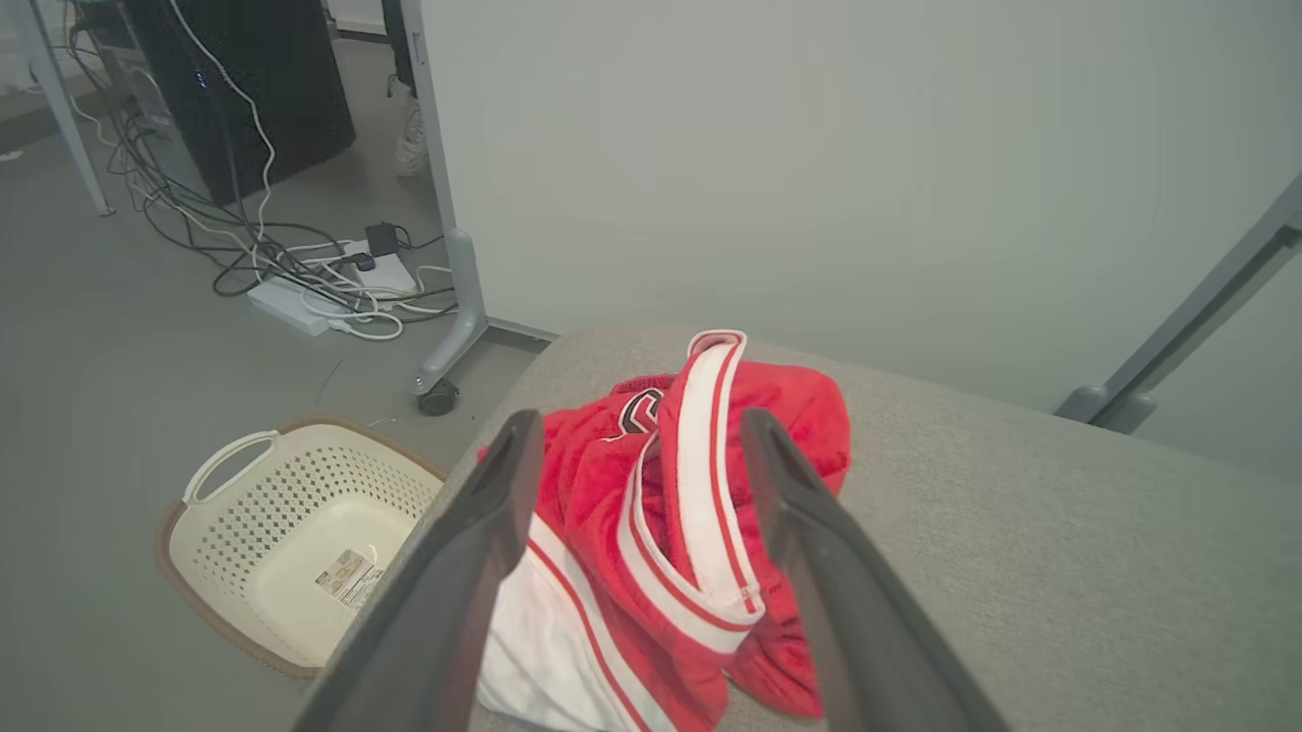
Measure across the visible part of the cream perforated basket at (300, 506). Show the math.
True span: about 26.1 cm
Opposite edges: (217, 632), (355, 425)
Apparent span = sqrt((355 - 217)^2 + (632 - 425)^2) = 249 px
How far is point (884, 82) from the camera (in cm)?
50.3
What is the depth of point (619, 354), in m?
0.438
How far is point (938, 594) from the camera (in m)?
0.282
